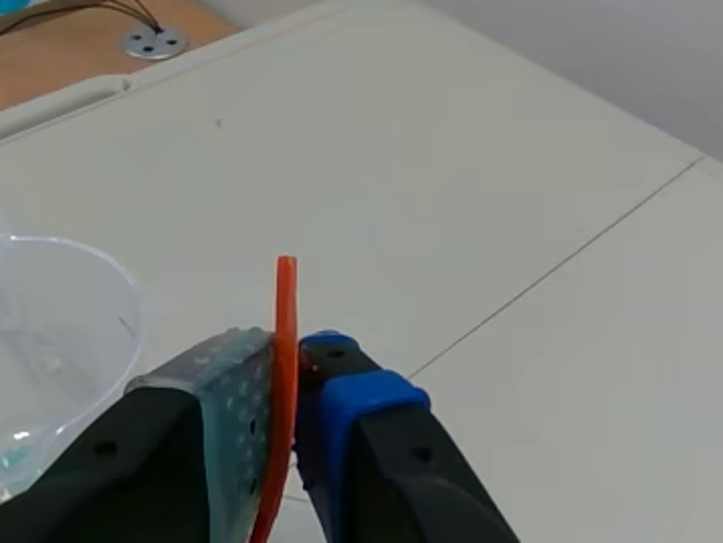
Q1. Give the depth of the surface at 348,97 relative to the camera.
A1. 49.1 cm

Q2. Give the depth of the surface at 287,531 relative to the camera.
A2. 27.5 cm

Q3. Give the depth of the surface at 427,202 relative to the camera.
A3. 42.7 cm

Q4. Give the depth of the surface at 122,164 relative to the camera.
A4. 42.8 cm

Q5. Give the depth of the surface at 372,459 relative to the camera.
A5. 9.0 cm

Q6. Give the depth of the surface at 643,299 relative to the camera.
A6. 38.7 cm

